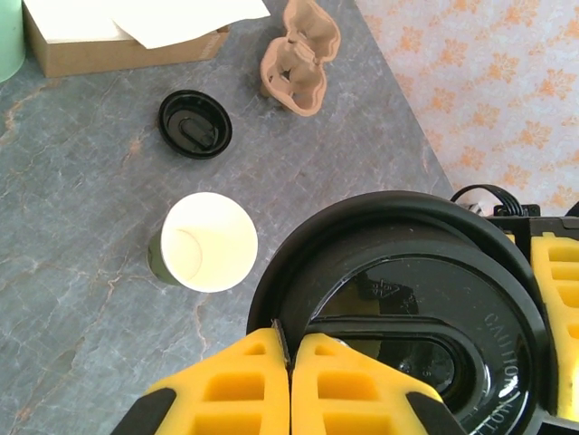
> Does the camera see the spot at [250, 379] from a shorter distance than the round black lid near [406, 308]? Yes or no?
yes
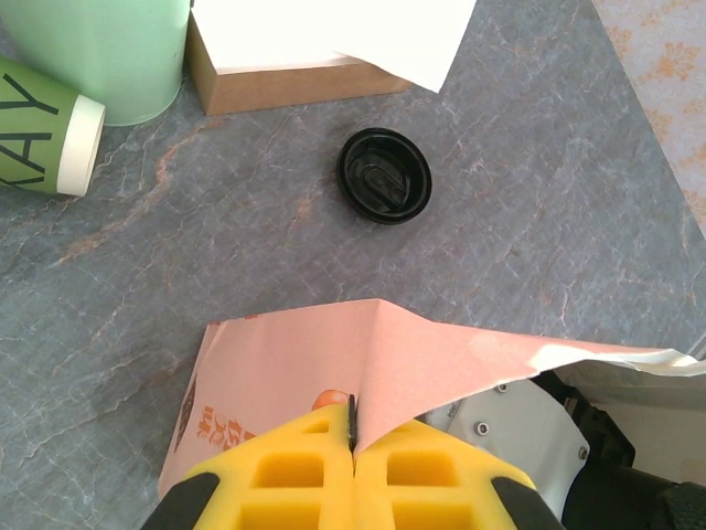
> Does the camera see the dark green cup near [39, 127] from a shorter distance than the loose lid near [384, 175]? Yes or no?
yes
